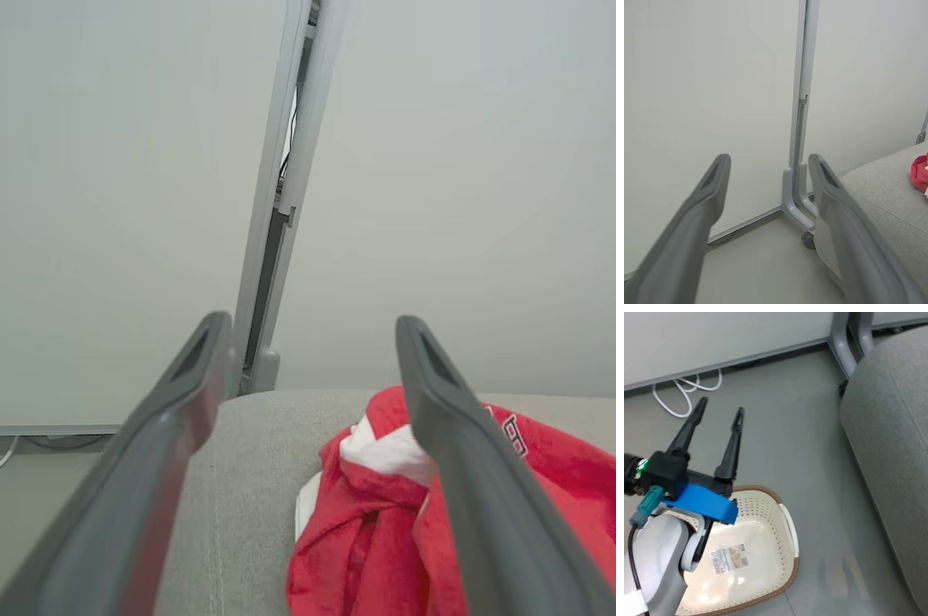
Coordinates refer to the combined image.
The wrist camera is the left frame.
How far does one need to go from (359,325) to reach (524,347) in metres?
0.425

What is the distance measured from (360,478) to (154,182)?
50.8 cm

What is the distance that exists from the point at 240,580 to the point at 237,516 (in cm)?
5.0

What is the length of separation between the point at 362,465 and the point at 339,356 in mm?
565

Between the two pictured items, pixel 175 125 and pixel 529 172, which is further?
pixel 529 172

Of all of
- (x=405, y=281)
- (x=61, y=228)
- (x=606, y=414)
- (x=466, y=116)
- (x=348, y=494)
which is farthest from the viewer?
(x=405, y=281)

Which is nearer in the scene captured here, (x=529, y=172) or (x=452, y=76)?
(x=452, y=76)

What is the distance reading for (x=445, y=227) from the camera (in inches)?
29.56

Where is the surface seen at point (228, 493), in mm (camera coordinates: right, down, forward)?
(-64, 148, 336)

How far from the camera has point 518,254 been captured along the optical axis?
82.2 cm

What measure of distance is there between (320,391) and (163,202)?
0.354m

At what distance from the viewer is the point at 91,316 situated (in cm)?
65.0

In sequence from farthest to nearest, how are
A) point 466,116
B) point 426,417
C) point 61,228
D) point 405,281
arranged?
1. point 405,281
2. point 466,116
3. point 61,228
4. point 426,417

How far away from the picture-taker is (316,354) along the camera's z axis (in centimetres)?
80.2

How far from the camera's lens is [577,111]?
0.717 meters

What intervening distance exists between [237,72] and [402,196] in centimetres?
31.9

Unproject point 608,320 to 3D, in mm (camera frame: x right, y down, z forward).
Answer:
(729, 30, 988)

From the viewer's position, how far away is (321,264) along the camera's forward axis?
719mm

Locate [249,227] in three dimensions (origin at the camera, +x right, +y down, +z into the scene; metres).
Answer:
(-0.092, -0.127, 0.658)

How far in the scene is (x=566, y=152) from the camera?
2.456 ft

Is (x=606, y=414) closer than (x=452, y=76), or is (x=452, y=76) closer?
(x=606, y=414)

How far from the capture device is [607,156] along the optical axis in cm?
77.7

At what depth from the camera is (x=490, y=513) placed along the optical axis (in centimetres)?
6.2
